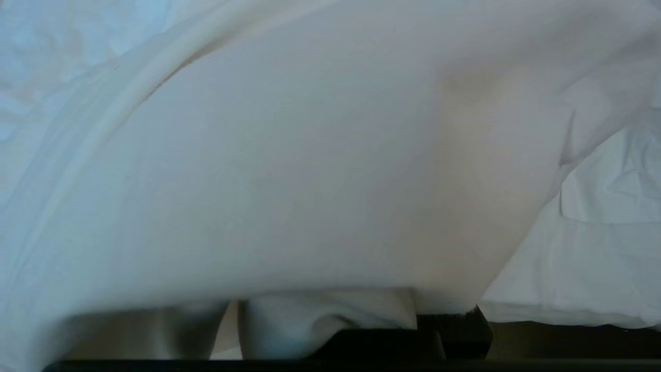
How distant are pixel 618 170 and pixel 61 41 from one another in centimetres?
49.4

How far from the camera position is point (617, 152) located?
0.290m

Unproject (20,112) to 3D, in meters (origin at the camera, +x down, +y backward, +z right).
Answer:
(-0.058, -0.265, -0.249)

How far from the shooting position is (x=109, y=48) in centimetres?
27.4

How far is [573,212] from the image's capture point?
28.3 centimetres

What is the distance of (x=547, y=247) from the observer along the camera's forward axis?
28.1 centimetres

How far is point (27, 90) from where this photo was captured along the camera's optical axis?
271mm

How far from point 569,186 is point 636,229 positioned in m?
0.071

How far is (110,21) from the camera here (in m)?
0.279

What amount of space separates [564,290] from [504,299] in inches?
2.06

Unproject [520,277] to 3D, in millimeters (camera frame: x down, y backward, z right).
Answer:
(79, -285, 163)

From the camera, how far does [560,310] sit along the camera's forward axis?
0.956 ft

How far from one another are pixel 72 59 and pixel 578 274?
0.468 metres

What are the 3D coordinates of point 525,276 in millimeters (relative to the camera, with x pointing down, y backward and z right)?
(78, -285, 167)

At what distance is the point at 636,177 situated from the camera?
291 millimetres

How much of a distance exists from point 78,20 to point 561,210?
17.57 inches

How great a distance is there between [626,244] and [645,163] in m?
0.074

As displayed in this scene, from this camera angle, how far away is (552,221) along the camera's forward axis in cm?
28.2
